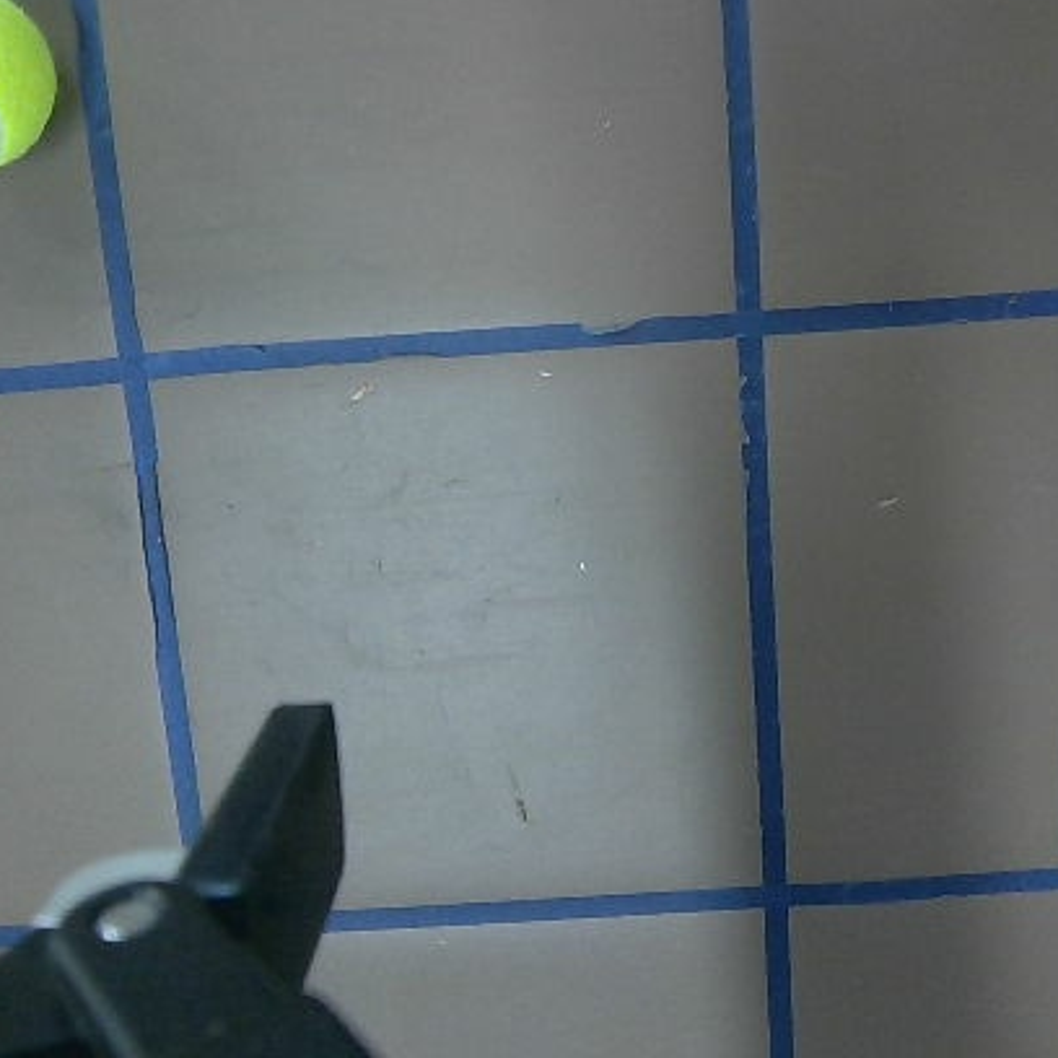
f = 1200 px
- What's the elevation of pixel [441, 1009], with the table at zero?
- 0.0 inches
